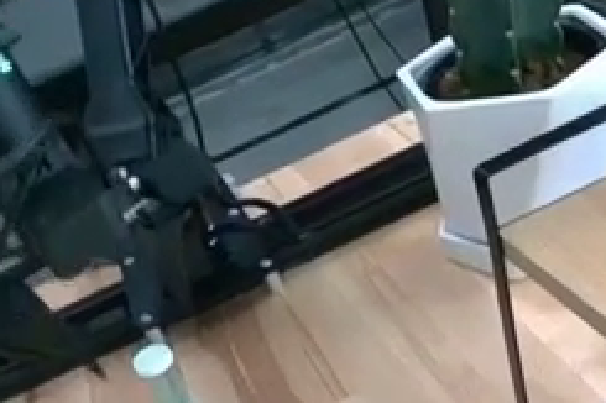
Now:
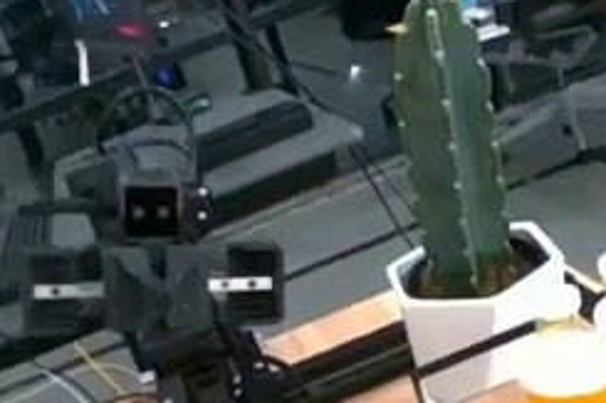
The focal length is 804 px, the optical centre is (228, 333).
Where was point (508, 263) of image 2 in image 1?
[555, 53]
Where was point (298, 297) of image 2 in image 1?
[253, 169]
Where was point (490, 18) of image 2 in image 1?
out of view
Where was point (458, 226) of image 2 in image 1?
out of view
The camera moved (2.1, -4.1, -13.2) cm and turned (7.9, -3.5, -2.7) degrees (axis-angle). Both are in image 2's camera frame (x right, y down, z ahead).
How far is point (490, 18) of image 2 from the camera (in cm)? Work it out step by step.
Match in image 1: out of view, so can't triangulate
Depth by eye: about 229.9 cm
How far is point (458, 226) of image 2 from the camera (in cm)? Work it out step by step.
Match in image 1: out of view, so can't triangulate
Depth by eye: about 60.1 cm
